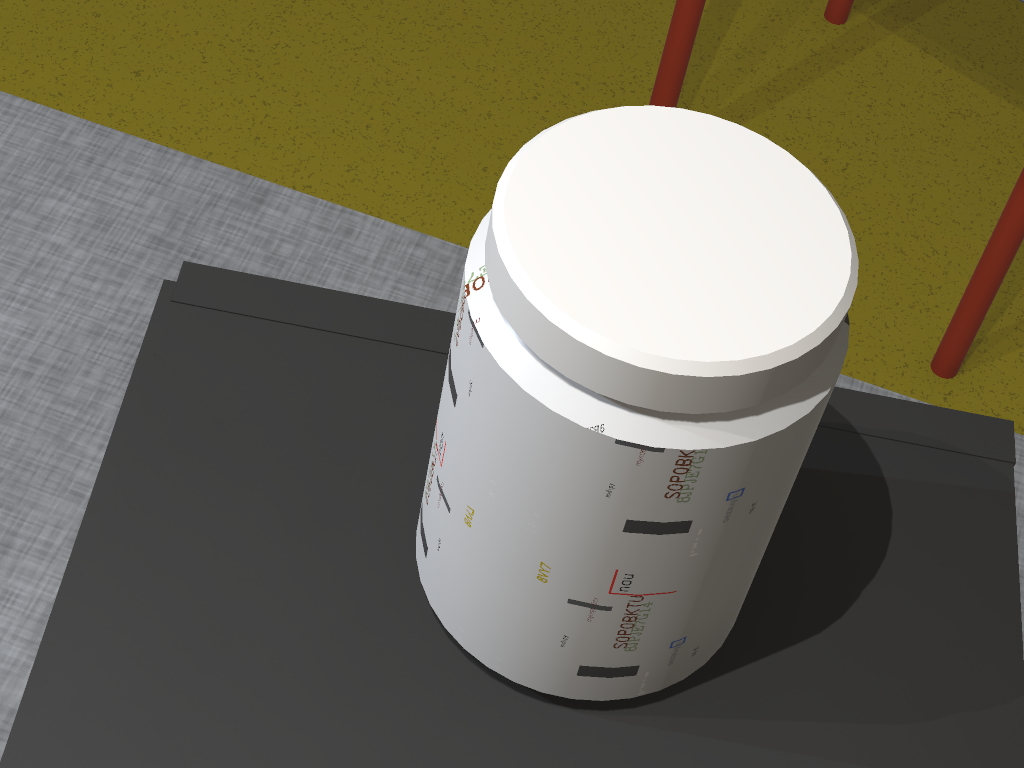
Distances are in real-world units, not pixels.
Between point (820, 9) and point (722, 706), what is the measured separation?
194.1cm

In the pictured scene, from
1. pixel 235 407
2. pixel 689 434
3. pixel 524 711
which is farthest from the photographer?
pixel 235 407

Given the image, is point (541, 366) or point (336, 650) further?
point (336, 650)

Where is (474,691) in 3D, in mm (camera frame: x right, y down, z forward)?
(-9, 71, 449)

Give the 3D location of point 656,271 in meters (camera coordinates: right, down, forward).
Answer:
(0.028, -0.022, 0.375)

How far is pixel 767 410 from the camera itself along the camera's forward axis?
379mm

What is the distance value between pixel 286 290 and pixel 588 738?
0.492 feet

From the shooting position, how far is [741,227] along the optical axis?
38.6 centimetres

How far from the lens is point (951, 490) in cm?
50.8

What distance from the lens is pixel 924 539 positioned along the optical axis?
0.496 meters

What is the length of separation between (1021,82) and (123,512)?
77.28 inches

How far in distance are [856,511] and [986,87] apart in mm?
1850

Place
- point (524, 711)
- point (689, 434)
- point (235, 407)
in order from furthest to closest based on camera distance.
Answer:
point (235, 407) > point (524, 711) > point (689, 434)

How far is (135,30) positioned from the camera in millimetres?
2106

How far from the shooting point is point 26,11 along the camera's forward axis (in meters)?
2.101

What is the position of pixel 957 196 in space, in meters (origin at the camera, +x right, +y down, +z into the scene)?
(0.484, -0.204, 2.125)

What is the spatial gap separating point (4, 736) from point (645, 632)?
37.9cm

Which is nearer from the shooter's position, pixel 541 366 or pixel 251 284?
pixel 541 366

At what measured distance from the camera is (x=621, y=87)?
85.05 inches

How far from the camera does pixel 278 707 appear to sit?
43.9 cm

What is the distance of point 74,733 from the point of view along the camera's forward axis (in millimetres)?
428

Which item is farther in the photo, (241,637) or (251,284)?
(251,284)

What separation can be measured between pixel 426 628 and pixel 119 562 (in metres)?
0.073
